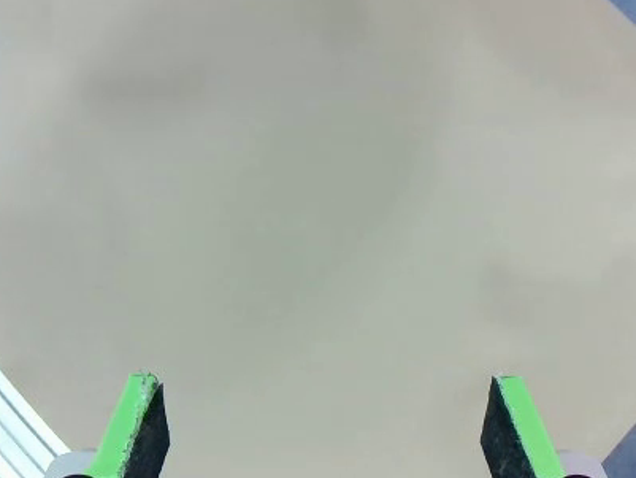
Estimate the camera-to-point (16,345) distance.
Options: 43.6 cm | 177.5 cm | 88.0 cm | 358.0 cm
43.6 cm
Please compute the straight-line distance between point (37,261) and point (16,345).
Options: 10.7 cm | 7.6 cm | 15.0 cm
7.6 cm
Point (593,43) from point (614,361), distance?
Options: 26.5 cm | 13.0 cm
26.5 cm
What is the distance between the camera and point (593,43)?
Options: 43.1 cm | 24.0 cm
43.1 cm
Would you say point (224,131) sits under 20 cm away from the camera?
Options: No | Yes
No
